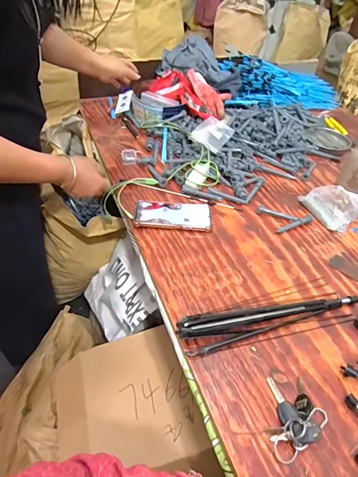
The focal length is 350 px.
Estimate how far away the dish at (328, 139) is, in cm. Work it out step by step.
Opposite edges: (306, 130), (349, 149)
Actual size across the view ≈ 13.8 cm
Size in pixels = √((349 - 306)² + (149 - 130)²) = 47 px
Depth = focal length · actual size / size in pixels = 350 · 13.8 / 47 = 102.8 cm
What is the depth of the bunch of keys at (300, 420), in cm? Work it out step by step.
Opposite edges: (272, 378), (277, 461)
Actual size across the view ≈ 11.3 cm
Size in pixels = √((277 - 272)² + (461 - 378)²) = 83 px
Depth = focal length · actual size / size in pixels = 350 · 11.3 / 83 = 47.7 cm
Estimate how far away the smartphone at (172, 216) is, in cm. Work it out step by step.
Opposite edges: (134, 213), (210, 217)
Actual size across the view ≈ 16.3 cm
Size in pixels = √((210 - 134)² + (217 - 213)²) = 76 px
Depth = focal length · actual size / size in pixels = 350 · 16.3 / 76 = 75.1 cm
